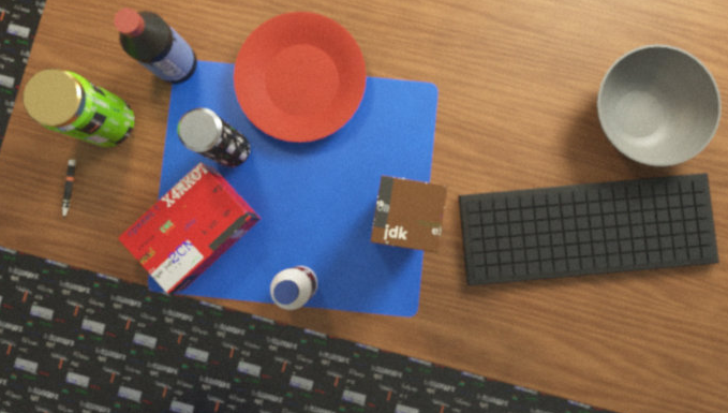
How much more distant from the viewpoint is the pen at (69,186) than the jar at (77,107), in millimeters? Tell me briefly. Around 115 mm, I think.
Please tell me whether the bottle at (294,288) or the surface at (79,380) is farther from the camera. Tell me briefly. That would be the surface at (79,380).
What's the range from the camera to the surface at (121,282), in millimeters? Tell me briefly. Approximately 1556 mm.
Depth to the surface at (269,55), please. [millimeters] Tell me briefly. Somewhere near 698 mm.
